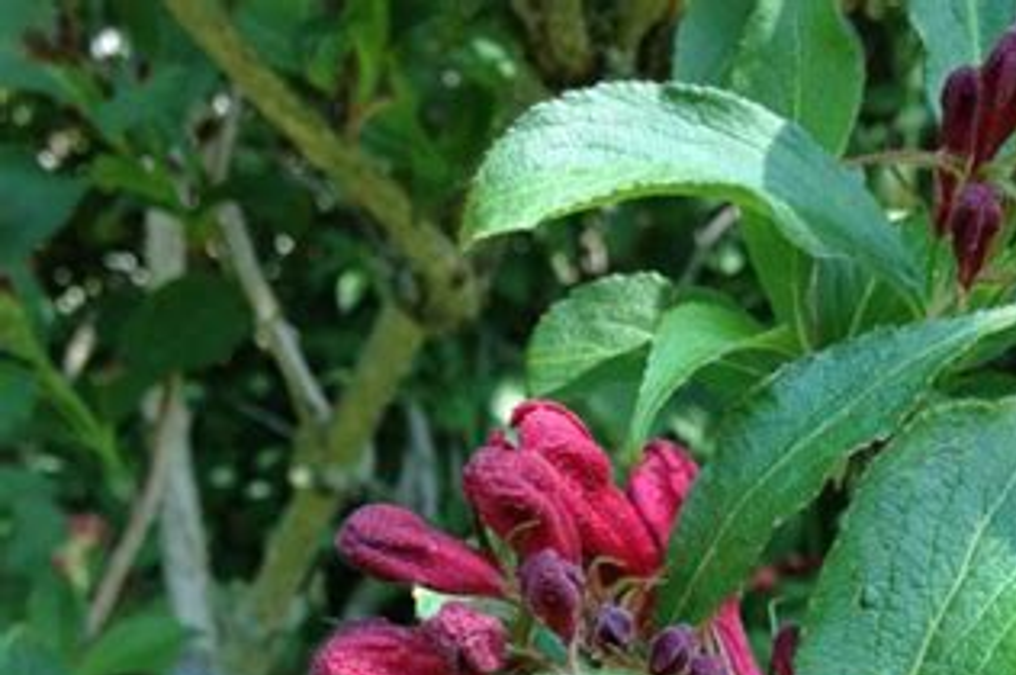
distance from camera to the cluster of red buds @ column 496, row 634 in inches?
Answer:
Approximately 16.4 in.
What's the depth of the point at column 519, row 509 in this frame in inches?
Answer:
About 16.5 in.
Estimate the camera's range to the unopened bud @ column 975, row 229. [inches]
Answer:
Approximately 17.7 in.
